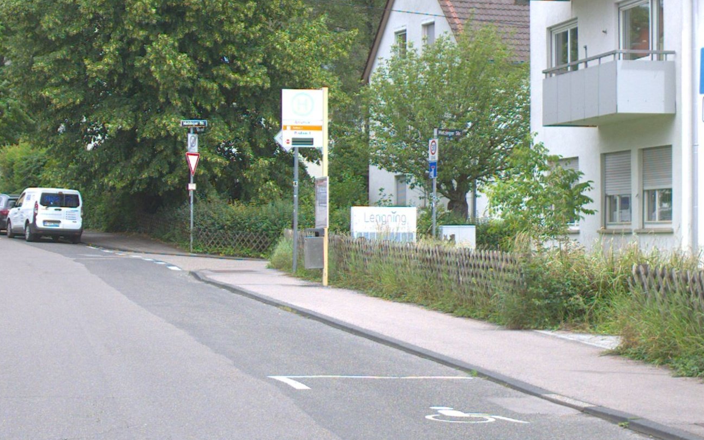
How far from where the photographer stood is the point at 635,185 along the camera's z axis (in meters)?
37.1

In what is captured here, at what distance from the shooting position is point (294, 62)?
6111cm

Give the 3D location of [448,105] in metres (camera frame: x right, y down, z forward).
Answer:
(3.10, -3.67, 60.27)

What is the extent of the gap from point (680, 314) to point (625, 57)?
17.4 m

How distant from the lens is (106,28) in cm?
6079

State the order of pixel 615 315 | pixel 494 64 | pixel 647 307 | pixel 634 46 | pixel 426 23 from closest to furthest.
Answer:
pixel 647 307, pixel 615 315, pixel 634 46, pixel 494 64, pixel 426 23

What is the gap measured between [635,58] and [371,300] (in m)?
10.6

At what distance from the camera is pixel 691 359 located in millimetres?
16997

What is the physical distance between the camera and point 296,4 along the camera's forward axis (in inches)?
2424

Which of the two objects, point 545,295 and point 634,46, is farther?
point 634,46

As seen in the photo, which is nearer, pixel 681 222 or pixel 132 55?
pixel 681 222

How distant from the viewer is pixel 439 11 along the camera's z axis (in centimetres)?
6999

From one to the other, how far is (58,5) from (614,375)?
47.7 m

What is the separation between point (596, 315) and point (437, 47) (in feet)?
160

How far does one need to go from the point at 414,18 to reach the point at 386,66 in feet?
10.3

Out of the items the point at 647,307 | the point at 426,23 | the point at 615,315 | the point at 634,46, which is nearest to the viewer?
the point at 647,307

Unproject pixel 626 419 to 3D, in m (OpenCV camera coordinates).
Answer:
(2.00, 1.44, 13.67)

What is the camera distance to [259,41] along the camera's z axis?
201 ft

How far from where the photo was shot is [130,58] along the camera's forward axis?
59.7 metres

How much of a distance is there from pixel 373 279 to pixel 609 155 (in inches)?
330

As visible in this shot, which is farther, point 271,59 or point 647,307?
point 271,59

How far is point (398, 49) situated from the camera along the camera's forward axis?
242ft

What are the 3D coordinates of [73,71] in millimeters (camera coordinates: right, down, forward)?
(-9161, -4853, 61223)
